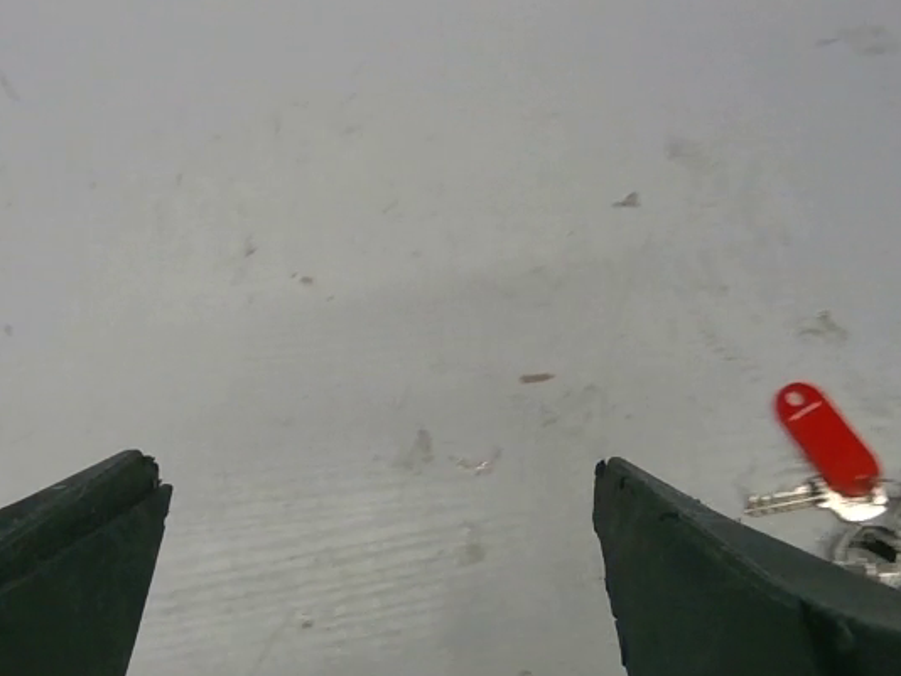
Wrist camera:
The forward offset of the red key at x=832, y=447 from the gripper's fingertips along the tool axis is 7.9 cm.
In this image, the red key at x=832, y=447 sits on the gripper's right.
